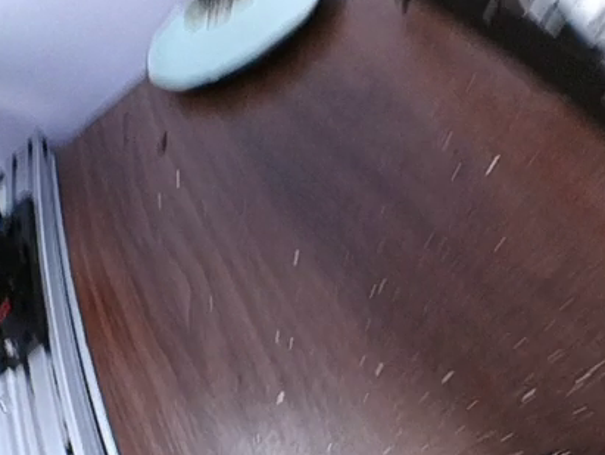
(1) What's the distance to the surface at x=178, y=156 from the camera position? No need to be exact.
Solution: approximately 15 in
(2) Which is nearest the camera out of the surface at x=454, y=421 and the surface at x=395, y=43?
Solution: the surface at x=454, y=421
(3) Can you tell me whether the surface at x=250, y=162 or the surface at x=495, y=435 is closer to the camera?
Solution: the surface at x=495, y=435
(4) dist the surface at x=568, y=433 to the surface at x=395, y=43? No need to be exact.
Solution: approximately 11 in
(5) If I drew a straight line from the surface at x=454, y=421 to the surface at x=196, y=31, how long would it be? No need to be exact.
Solution: approximately 17 in
(6) distance from camera to the surface at x=568, y=433? No need to be exact.
Solution: approximately 7 in
